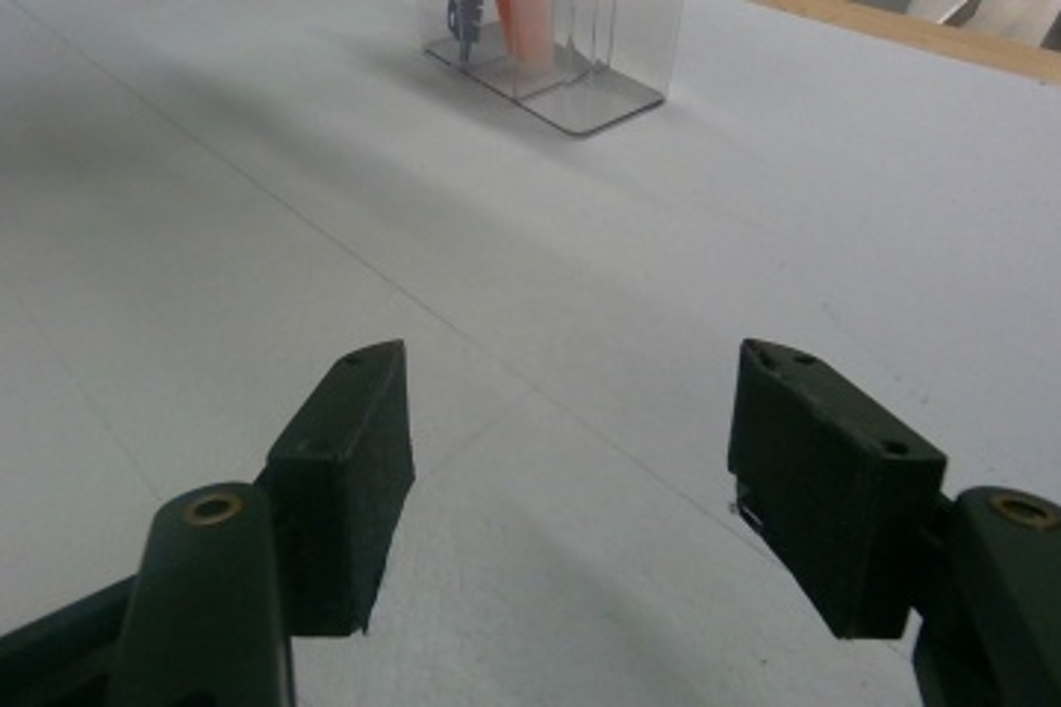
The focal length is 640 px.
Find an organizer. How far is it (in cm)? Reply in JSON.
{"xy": [573, 54], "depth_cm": 25.0}
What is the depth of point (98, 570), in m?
0.15
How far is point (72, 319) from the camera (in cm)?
20.7
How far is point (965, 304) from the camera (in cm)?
20.2
